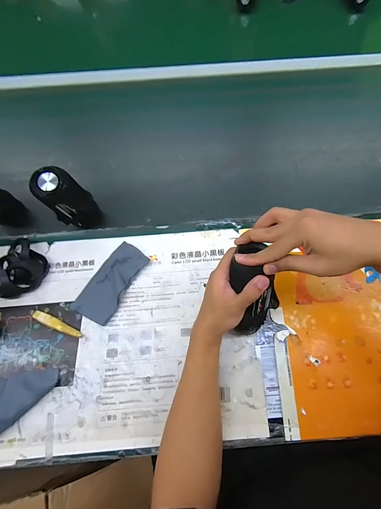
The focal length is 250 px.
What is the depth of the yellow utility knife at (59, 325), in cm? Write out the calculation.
Opposite edges: (31, 312), (81, 337)
Real size across the view ≈ 10.1 cm
Apparent size = √((81 − 31)² + (337 − 312)²) = 56 px
Distance from the camera = focal length × real size / apparent size = 250 × 10.1 / 56 = 45.1 cm
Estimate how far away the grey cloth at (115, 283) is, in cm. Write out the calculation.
Opposite edges: (138, 248), (86, 318)
Real size across the view ≈ 16.7 cm
Apparent size = √((138 − 86)² + (318 − 248)²) = 87 px
Distance from the camera = focal length × real size / apparent size = 250 × 16.7 / 87 = 48.0 cm
